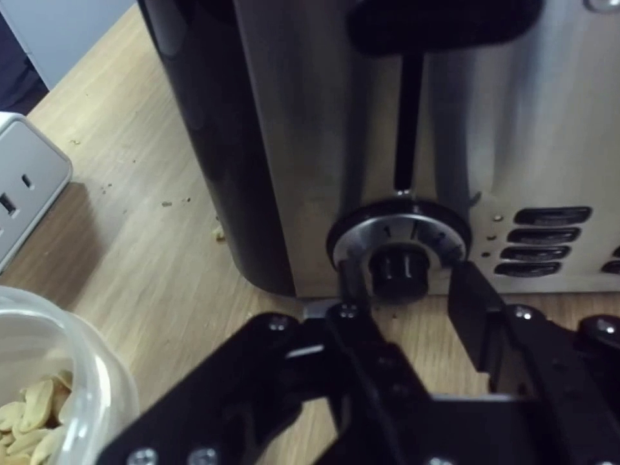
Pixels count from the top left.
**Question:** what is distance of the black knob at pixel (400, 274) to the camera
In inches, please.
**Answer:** 6.0

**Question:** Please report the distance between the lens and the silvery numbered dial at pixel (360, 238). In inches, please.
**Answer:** 6.1

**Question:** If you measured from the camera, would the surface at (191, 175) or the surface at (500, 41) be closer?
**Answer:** surface at (500, 41)

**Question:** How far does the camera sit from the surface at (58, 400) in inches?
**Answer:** 6.8

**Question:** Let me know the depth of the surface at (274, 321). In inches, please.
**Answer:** 4.7

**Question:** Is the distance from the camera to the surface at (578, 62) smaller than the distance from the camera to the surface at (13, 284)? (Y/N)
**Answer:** Y

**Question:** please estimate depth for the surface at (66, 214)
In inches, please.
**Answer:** 10.3

